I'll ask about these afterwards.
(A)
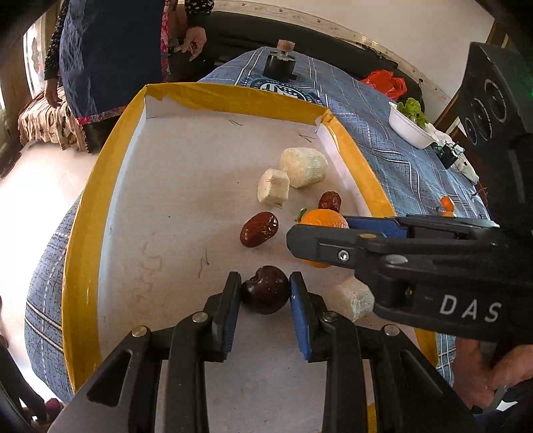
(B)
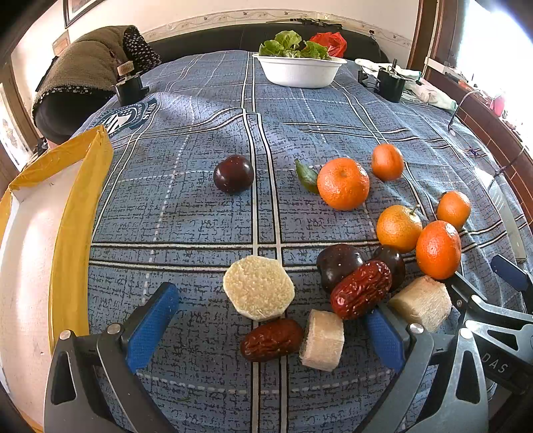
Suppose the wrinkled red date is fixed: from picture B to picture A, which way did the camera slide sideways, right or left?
right

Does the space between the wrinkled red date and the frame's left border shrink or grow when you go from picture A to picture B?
grow

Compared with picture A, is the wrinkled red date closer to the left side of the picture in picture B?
no

